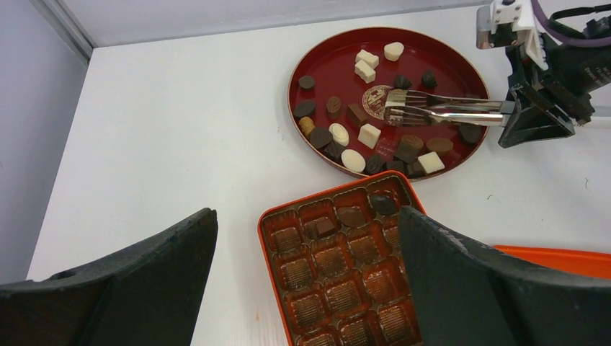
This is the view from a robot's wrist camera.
- How far to the side of the end effector does the orange box at [338, 275] lie?
- Right: 0.035 m.
- can u tell if the plate at [325, 64] is left or right of gripper
- Right.
- How far is the chocolate at [304, 109] displaced sideways from the gripper fingers?
- Left: 0.005 m.
- Robot self-check: advance 0.64 m in gripper direction; still short of the plate at [325, 64]?
- No.
- Quick check: fingertips to the orange box at [338, 275], along the approach axis, how far?
- 0.059 m.
- How far away from the viewer does the chocolate at [304, 109] sit?
- 0.467 m.
